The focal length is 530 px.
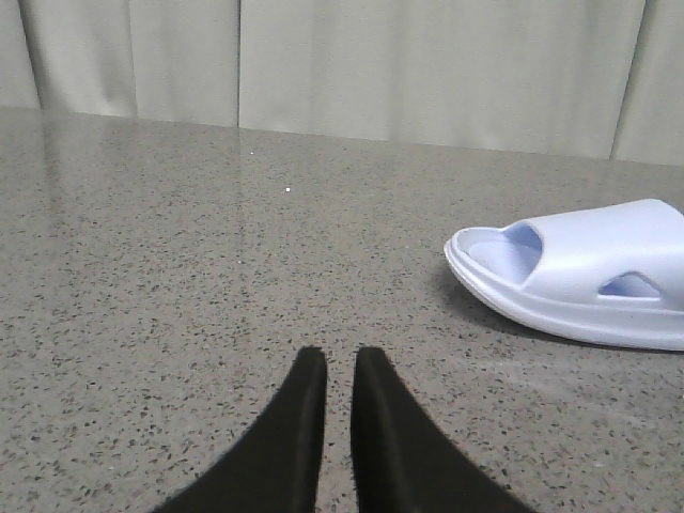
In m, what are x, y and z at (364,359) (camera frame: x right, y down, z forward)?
(0.004, 0.025, 0.105)

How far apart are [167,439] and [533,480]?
0.449ft

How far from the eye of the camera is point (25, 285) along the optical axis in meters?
0.29

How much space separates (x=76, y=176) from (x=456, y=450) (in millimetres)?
439

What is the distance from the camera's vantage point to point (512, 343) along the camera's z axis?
0.886ft

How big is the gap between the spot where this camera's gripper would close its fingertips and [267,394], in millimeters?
118

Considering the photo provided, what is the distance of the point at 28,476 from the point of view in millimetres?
182

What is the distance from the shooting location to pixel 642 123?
1.964 ft

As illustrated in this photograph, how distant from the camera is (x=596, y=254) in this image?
270 millimetres

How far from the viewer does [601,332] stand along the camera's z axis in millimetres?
267

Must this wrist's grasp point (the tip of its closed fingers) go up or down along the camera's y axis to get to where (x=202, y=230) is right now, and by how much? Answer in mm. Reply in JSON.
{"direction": "up", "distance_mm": 37}

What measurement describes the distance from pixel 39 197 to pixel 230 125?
259 mm

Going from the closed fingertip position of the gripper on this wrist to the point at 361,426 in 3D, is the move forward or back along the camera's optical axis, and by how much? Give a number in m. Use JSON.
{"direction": "back", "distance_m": 0.020}

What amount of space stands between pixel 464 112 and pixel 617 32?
0.567 feet

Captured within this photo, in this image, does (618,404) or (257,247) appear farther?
(257,247)

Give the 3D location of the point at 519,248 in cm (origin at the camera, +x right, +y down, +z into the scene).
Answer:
(10.6, 0.8, 31.5)

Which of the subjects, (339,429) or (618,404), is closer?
(339,429)

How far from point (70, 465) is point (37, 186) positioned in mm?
296

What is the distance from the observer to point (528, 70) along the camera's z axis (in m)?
0.58

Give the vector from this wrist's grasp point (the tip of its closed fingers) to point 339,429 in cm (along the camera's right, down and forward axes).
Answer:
(-0.1, 4.4, 9.4)

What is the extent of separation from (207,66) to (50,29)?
0.18 meters

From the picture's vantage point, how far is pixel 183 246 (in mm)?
340

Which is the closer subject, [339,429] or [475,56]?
[339,429]

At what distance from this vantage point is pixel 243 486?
0.213 ft

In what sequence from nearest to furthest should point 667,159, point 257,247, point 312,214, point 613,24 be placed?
1. point 257,247
2. point 312,214
3. point 613,24
4. point 667,159

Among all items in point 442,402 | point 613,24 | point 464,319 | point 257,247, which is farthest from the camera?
point 613,24

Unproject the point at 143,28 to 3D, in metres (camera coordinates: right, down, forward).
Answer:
(-0.216, -0.225, 0.578)
